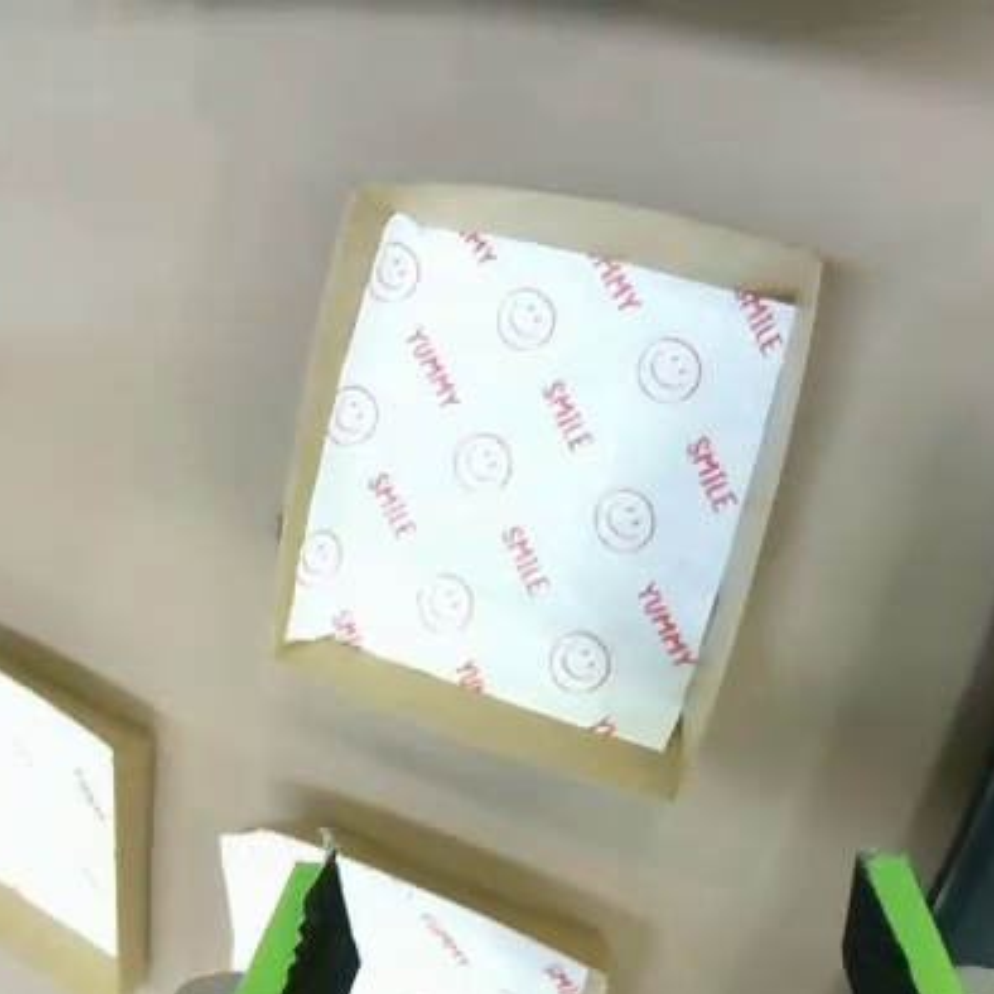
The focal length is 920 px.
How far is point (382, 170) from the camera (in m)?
0.253
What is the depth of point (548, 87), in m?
0.232
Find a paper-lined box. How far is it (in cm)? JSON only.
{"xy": [553, 389], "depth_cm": 24.8}
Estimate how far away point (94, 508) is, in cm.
31.3
